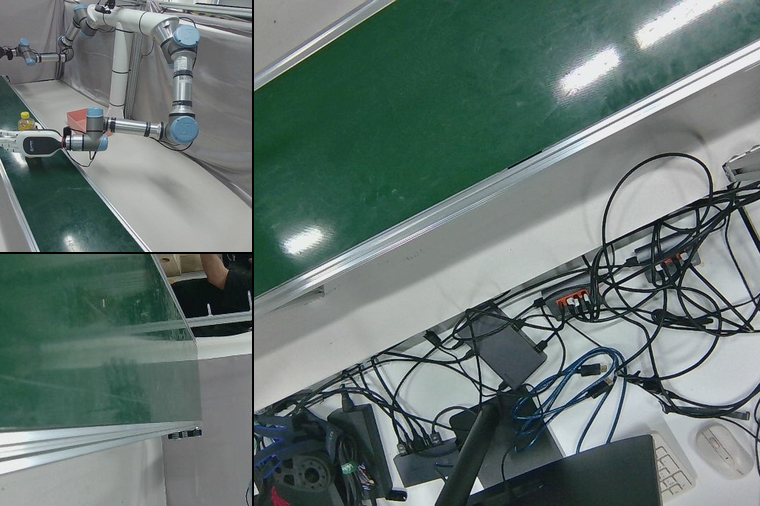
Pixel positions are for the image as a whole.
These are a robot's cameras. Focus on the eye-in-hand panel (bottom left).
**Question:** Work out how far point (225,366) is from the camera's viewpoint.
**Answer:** roughly 1.60 m

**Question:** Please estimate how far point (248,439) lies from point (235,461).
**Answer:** roughly 0.11 m

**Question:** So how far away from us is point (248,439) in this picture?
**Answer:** roughly 1.52 m

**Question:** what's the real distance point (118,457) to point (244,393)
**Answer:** roughly 0.77 m

